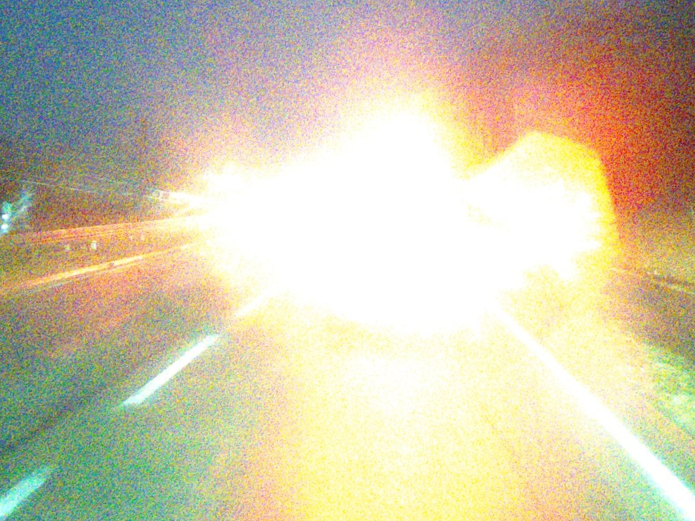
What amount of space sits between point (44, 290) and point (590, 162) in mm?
32690

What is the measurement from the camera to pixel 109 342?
1153 cm

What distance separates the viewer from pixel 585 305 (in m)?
14.3

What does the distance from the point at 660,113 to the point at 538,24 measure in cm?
2270

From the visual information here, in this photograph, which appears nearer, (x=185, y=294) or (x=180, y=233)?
(x=185, y=294)

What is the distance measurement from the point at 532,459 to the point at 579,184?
141ft

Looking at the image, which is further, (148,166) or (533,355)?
(148,166)

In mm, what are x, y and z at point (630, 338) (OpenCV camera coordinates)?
(2939, 777, 10892)

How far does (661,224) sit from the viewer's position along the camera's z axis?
103 ft

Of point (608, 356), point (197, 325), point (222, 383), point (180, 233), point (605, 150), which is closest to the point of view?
point (222, 383)

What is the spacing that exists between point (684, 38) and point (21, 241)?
57.6 ft

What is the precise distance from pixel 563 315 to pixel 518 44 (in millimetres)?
41066

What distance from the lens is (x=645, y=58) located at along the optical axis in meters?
40.2

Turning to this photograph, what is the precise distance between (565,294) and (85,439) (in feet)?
33.7

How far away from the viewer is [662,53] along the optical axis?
1405 inches

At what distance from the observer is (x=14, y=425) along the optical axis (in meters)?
7.49

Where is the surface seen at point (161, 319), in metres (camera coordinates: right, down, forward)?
(-2.29, 0.69, 13.40)

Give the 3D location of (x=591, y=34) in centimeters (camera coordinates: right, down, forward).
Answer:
(946, -835, 4022)

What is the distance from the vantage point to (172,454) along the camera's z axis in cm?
669

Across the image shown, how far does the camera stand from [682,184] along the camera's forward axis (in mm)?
30243

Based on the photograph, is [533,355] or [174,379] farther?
[533,355]

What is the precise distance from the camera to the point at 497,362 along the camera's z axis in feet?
34.6

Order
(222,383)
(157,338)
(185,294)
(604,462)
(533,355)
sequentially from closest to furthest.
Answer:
(604,462) < (222,383) < (533,355) < (157,338) < (185,294)
